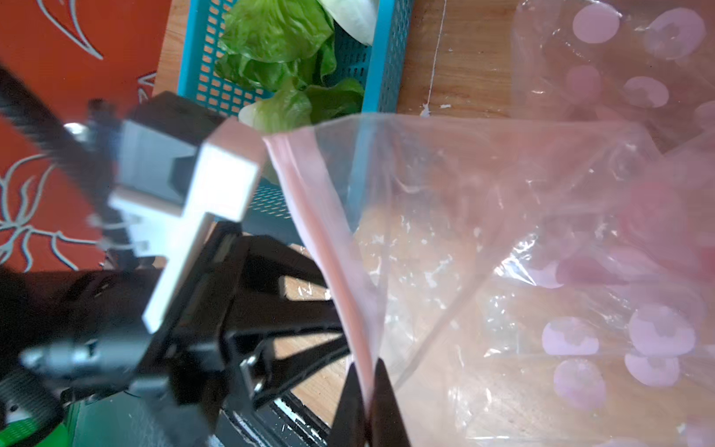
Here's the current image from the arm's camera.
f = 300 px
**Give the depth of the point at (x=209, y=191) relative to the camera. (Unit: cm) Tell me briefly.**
The point at (x=209, y=191) is at a depth of 11.6 centimetres.

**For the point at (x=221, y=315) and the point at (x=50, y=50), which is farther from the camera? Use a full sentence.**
Out of the point at (x=221, y=315) and the point at (x=50, y=50), the one further from the camera is the point at (x=50, y=50).

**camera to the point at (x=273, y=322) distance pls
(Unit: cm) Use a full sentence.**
Looking through the camera, the point at (x=273, y=322) is about 14.8 centimetres away.

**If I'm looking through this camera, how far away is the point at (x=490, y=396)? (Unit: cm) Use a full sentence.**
The camera is separated from the point at (x=490, y=396) by 24.8 centimetres.

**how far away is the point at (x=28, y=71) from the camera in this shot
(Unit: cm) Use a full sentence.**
The camera is separated from the point at (x=28, y=71) by 49.0 centimetres.

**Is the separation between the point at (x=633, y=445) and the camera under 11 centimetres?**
no

